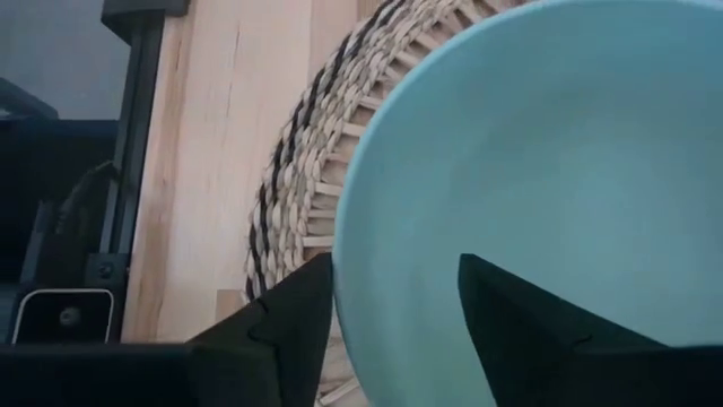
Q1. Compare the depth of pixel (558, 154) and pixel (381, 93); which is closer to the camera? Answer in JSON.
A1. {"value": "pixel (558, 154)"}

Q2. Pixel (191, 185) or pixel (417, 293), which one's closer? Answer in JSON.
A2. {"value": "pixel (417, 293)"}

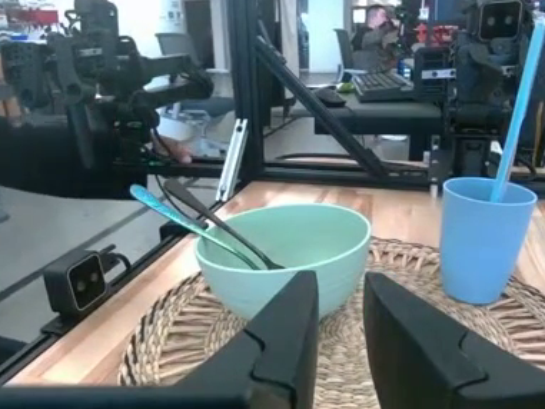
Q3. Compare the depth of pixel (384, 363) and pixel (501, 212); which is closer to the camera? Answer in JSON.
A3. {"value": "pixel (384, 363)"}

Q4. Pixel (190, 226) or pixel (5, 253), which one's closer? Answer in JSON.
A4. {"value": "pixel (190, 226)"}

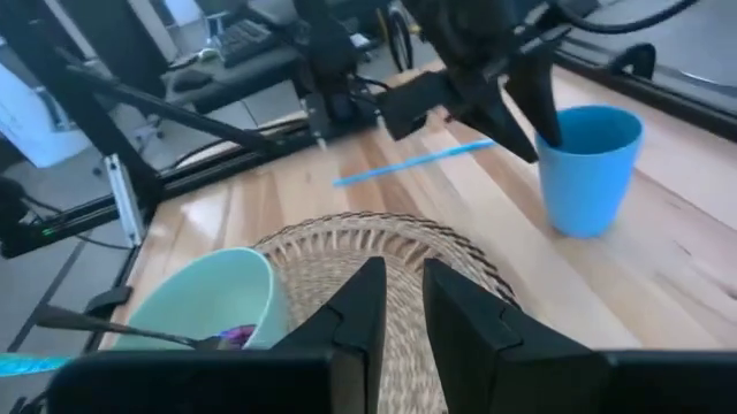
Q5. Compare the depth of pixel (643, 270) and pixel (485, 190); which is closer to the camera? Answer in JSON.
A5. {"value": "pixel (643, 270)"}

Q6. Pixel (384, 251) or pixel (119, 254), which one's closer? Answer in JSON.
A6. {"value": "pixel (384, 251)"}

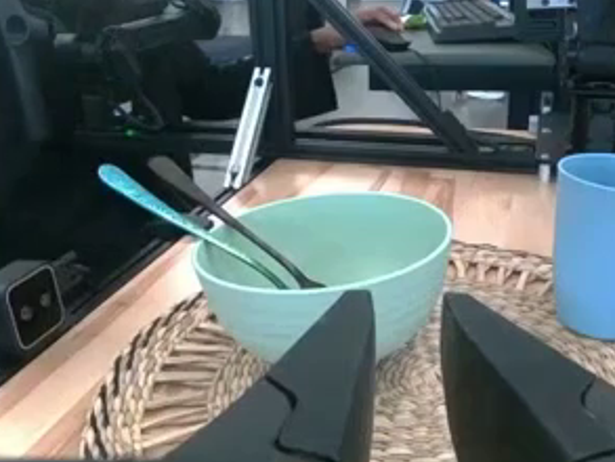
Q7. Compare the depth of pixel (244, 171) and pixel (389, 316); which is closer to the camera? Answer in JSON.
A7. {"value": "pixel (389, 316)"}

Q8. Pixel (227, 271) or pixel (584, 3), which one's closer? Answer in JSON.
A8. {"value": "pixel (227, 271)"}

